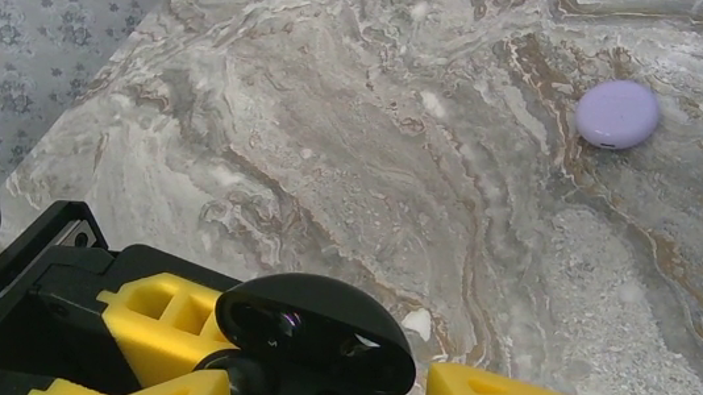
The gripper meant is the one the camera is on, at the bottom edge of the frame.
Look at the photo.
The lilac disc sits 0.334 meters from the camera.
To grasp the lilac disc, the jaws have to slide right.
